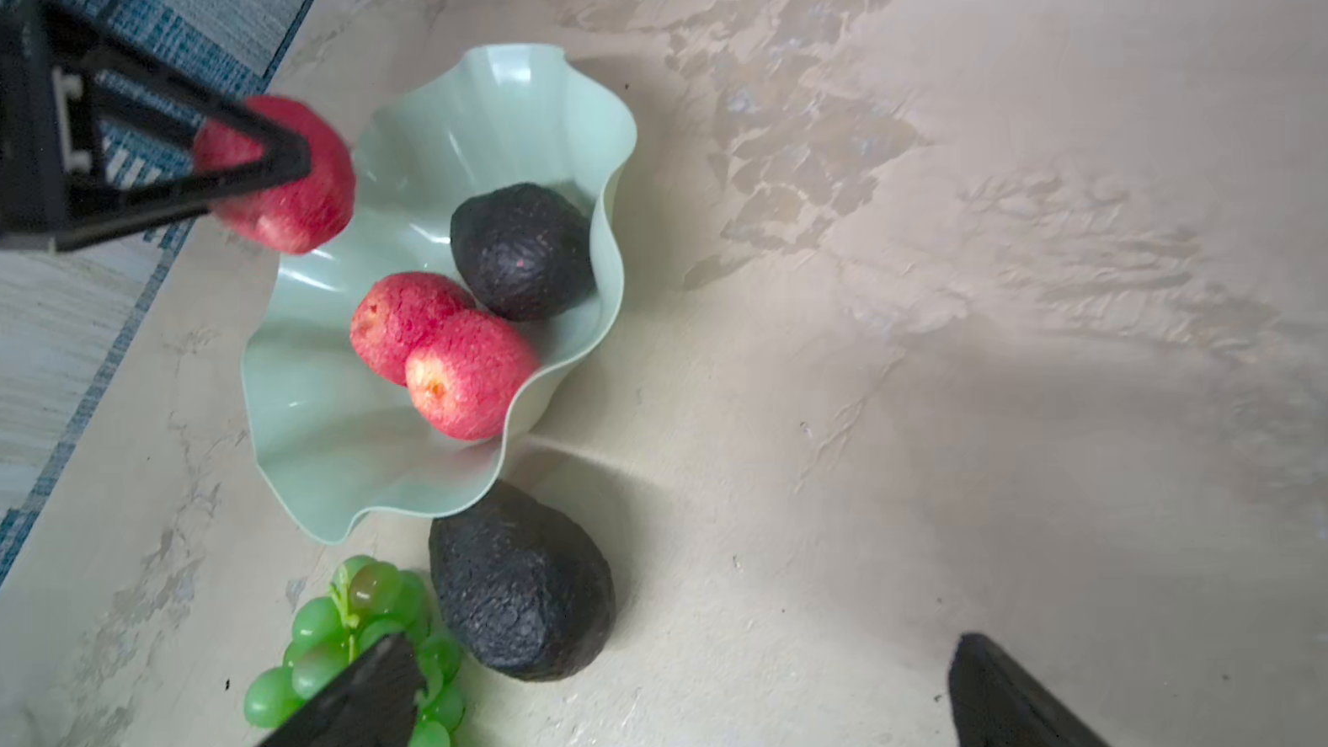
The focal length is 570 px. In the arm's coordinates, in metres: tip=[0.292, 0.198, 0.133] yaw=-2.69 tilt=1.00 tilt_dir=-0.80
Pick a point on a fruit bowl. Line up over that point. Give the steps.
Fruit bowl: at (303, 482)
Going straight down, the gripper lands at: (832, 663)
Offset right in the picture: about -0.205 m
Offset up in the picture: about 0.066 m
Picture right, in the arm's axes = (cos(yaw), sin(yaw)) = (cos(-2.69), sin(-2.69)) = (-0.900, -0.436)
Picture up, in the arm's axes = (-sin(yaw), cos(yaw)) = (0.436, -0.900)
Move = offset right * picture right + offset up * picture up = -0.205 * (-0.900, -0.436) + 0.066 * (0.436, -0.900) = (0.213, 0.030) m
Target = tip + move = (0.292, 0.198) + (0.213, 0.030) = (0.505, 0.228) m
Distance to move = sqrt(0.213^2 + 0.030^2) = 0.215 m
Lined up already (within 0.02 m)? 0.215 >= 0.02, so no
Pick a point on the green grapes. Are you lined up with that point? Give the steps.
Green grapes: at (316, 627)
Going straight down, the gripper lands at: (832, 663)
Offset right in the picture: about -0.181 m
Offset up in the picture: about 0.012 m
Picture right, in the arm's axes = (cos(yaw), sin(yaw)) = (cos(-2.69), sin(-2.69)) = (-0.900, -0.436)
Picture up, in the arm's axes = (-sin(yaw), cos(yaw)) = (0.436, -0.900)
Move = offset right * picture right + offset up * picture up = -0.181 * (-0.900, -0.436) + 0.012 * (0.436, -0.900) = (0.168, 0.068) m
Target = tip + move = (0.292, 0.198) + (0.168, 0.068) = (0.460, 0.266) m
Distance to move = sqrt(0.168^2 + 0.068^2) = 0.181 m
Lined up (within 0.02 m)? 0.181 >= 0.02, so no
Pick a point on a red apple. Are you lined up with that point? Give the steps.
Red apple: at (295, 210)
Going straight down, the gripper lands at: (832, 663)
Offset right in the picture: about -0.176 m
Offset up in the picture: about 0.158 m
Picture right, in the arm's axes = (cos(yaw), sin(yaw)) = (cos(-2.69), sin(-2.69)) = (-0.900, -0.436)
Picture up, in the arm's axes = (-sin(yaw), cos(yaw)) = (0.436, -0.900)
Move = offset right * picture right + offset up * picture up = -0.176 * (-0.900, -0.436) + 0.158 * (0.436, -0.900) = (0.227, -0.065) m
Target = tip + move = (0.292, 0.198) + (0.227, -0.065) = (0.519, 0.133) m
Distance to move = sqrt(0.227^2 + (-0.065)^2) = 0.236 m
Lined up (within 0.02 m)? 0.236 >= 0.02, so no
